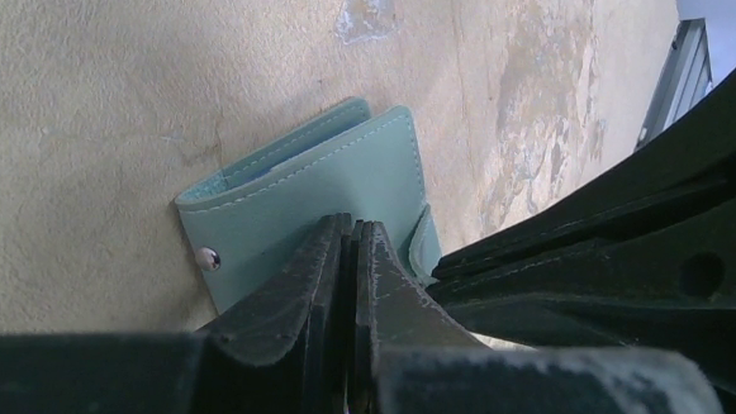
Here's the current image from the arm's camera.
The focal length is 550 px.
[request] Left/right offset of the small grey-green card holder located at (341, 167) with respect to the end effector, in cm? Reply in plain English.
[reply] The horizontal offset in the image from the tool tip to the small grey-green card holder is 0.4cm left.
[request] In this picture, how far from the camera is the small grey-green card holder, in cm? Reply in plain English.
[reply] Looking through the camera, the small grey-green card holder is about 15.4cm away.
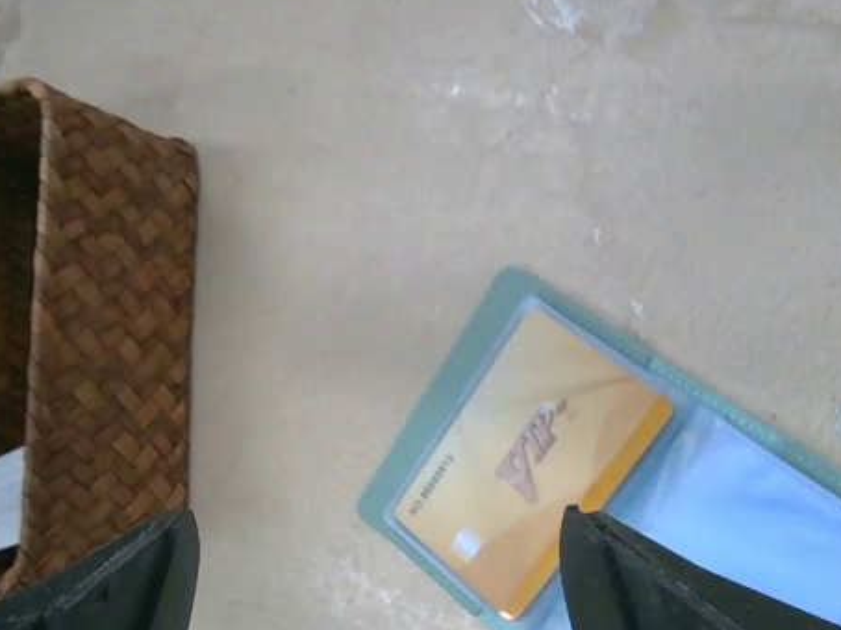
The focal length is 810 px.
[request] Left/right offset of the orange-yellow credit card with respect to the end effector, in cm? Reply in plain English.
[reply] The horizontal offset in the image from the tool tip to the orange-yellow credit card is 5.7cm right.
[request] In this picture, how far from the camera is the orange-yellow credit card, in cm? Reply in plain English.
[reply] Looking through the camera, the orange-yellow credit card is about 25.4cm away.
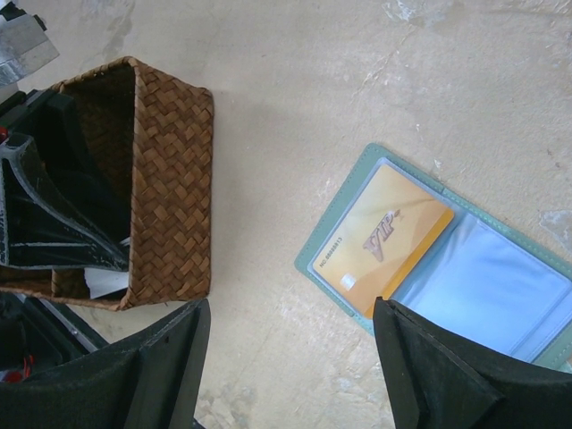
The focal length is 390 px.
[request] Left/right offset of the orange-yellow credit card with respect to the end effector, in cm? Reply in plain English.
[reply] The horizontal offset in the image from the tool tip to the orange-yellow credit card is 6.4cm right.
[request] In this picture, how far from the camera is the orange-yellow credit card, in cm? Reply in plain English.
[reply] Looking through the camera, the orange-yellow credit card is about 24.2cm away.
